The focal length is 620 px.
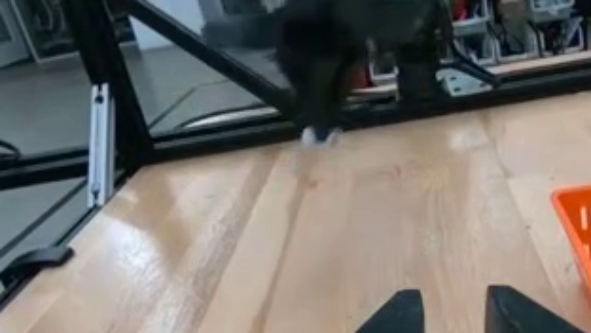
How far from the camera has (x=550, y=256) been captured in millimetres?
394

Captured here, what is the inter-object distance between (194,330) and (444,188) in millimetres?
246

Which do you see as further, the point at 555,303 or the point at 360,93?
the point at 360,93

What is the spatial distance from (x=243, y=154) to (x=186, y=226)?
184mm

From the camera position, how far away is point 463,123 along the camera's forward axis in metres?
0.680

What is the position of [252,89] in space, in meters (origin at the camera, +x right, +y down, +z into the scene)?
(-0.047, -0.090, 0.751)

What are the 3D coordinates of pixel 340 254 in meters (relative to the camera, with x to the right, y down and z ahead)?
(0.035, 0.068, 0.469)

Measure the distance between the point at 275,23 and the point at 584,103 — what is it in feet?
1.336

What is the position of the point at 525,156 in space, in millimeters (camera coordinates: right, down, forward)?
(217, -10, 555)

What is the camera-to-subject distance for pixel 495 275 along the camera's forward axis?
0.391 meters

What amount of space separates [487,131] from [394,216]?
197 millimetres

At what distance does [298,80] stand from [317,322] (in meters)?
0.177

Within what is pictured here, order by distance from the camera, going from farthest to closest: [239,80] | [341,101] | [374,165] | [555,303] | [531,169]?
[239,80], [374,165], [531,169], [341,101], [555,303]

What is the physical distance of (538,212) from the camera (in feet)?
1.481

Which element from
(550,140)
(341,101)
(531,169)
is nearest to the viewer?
(341,101)

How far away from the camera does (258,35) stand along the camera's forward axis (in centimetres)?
41.6

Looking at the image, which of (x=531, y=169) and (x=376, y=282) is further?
(x=531, y=169)

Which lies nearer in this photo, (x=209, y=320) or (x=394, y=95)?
(x=209, y=320)

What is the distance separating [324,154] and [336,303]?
0.302 m

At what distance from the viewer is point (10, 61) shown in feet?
16.452

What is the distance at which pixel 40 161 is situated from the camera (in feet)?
2.886

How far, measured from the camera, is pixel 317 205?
0.569 meters

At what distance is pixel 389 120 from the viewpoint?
2.423ft
